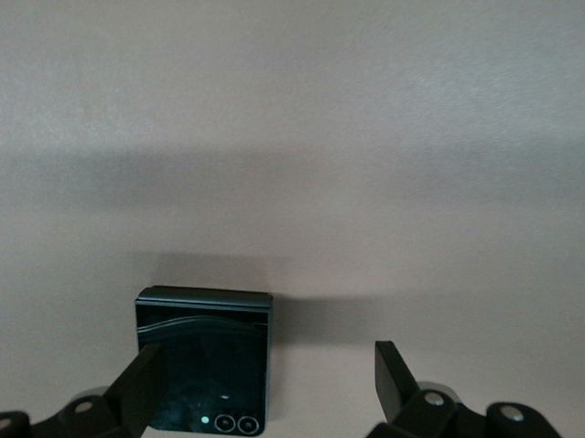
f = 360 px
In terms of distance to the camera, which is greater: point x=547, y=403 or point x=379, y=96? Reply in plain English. Between point x=547, y=403 and point x=379, y=96, the object deeper in the scene is point x=547, y=403.
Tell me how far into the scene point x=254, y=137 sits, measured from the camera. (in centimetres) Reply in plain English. From the lens, point x=254, y=137 is about 17.7 cm away.
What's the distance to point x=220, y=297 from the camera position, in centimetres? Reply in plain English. Point x=220, y=297 lies at roughly 18.4 cm from the camera.
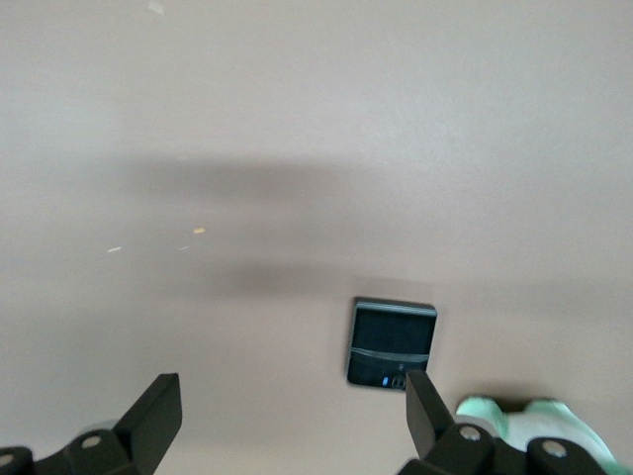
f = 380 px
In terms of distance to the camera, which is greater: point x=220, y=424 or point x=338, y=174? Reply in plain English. Between point x=220, y=424 and point x=338, y=174, the object deeper in the scene is point x=220, y=424.
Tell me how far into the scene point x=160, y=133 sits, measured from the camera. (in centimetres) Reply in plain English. From the lens, point x=160, y=133 is about 31.5 cm away.
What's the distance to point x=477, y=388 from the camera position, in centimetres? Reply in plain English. Point x=477, y=388 lies at roughly 35.4 cm from the camera.
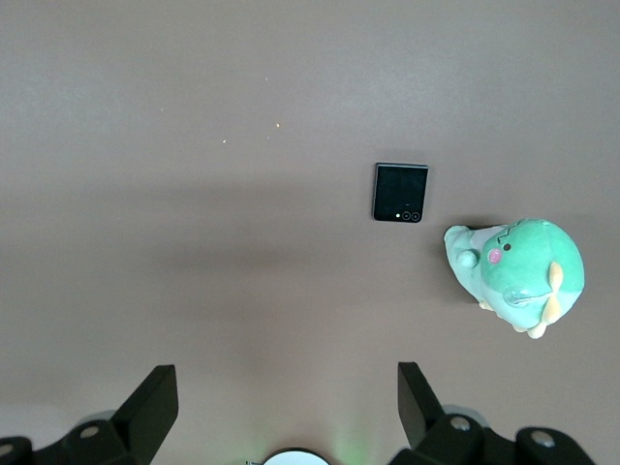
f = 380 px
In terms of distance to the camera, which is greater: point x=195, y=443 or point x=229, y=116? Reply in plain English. Between point x=195, y=443 and point x=229, y=116, the object deeper in the scene is point x=195, y=443.
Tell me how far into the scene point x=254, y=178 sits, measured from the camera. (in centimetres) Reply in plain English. From the lens, point x=254, y=178 is about 54.9 cm away.
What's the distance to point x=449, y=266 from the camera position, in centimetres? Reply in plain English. Point x=449, y=266 lies at roughly 57.0 cm from the camera.
